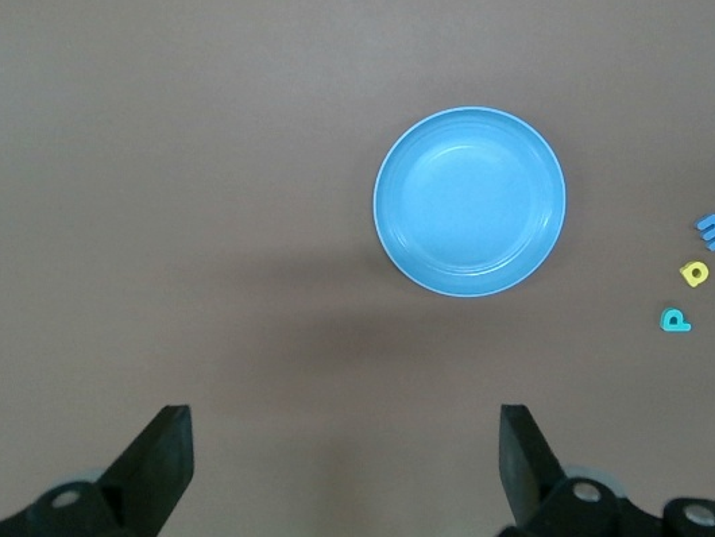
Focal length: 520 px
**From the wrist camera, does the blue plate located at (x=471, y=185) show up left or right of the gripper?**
right

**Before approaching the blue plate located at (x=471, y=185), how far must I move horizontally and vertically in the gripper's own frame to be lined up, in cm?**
10.5 cm right, then 6.3 cm up

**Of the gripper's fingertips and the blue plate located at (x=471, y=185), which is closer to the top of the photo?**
the blue plate located at (x=471, y=185)

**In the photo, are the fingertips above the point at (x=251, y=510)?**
yes

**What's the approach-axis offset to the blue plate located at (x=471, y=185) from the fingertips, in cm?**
39.4 cm

